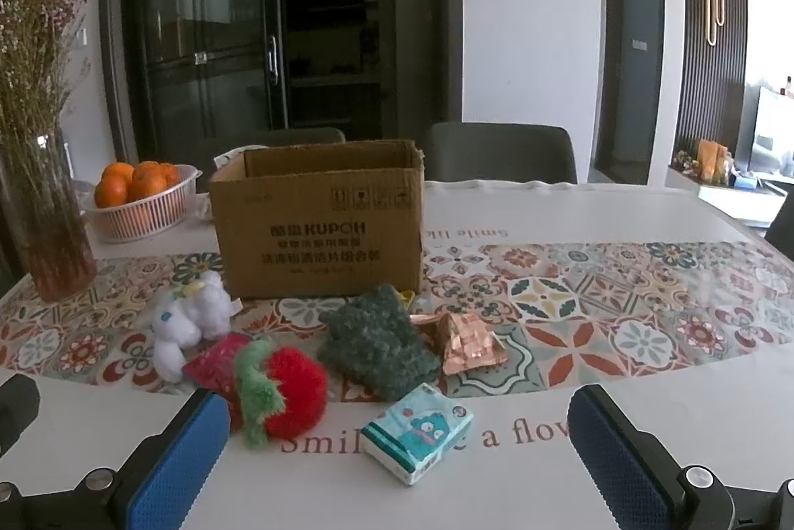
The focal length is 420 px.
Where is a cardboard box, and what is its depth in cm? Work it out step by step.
Location: (329, 217)
Opposite edges: (215, 227), (421, 213)
Size in the image = √((421 − 215)² + (227 − 213)²) = 206 px
Real size ≈ 22.9 cm
Distance from the camera = focal length × real size / size in the image = 420 × 22.9 / 206 = 46.7 cm
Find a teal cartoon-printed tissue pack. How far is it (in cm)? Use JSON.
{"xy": [411, 436], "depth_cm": 28.2}
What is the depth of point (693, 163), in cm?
218.7
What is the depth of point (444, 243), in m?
0.611
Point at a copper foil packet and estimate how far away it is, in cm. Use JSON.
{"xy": [467, 345], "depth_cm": 37.4}
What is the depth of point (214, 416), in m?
0.099
